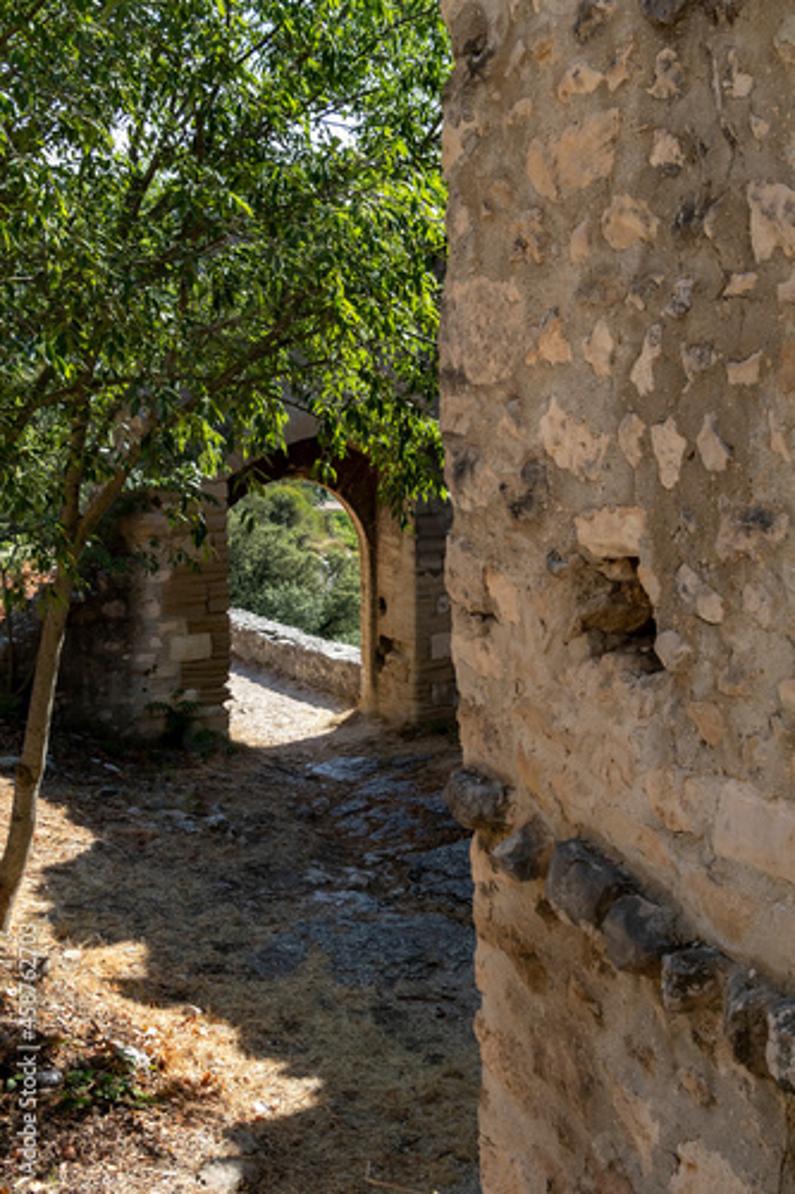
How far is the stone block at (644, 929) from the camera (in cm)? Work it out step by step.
Opposite edges: (638, 895), (638, 974)
Actual size ≈ 12.0 cm
Apparent size = 974 - 895 = 79 px
Focal length ≈ 1110 px
Depth = focal length * actual size / apparent size = 1110 * 12.0 / 79 = 168.6 cm
